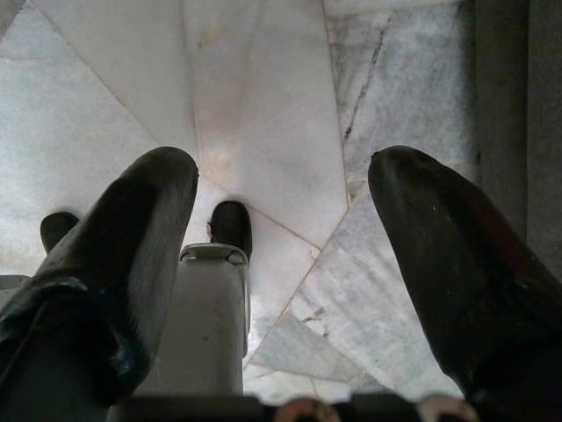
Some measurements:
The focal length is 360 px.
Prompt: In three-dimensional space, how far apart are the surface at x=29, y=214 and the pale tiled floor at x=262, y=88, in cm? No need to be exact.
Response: They're about 45 centimetres apart.

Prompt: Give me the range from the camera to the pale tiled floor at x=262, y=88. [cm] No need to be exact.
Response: I'd say 61 centimetres.

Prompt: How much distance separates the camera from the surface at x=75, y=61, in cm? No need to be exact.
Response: It's roughly 59 centimetres from the lens.

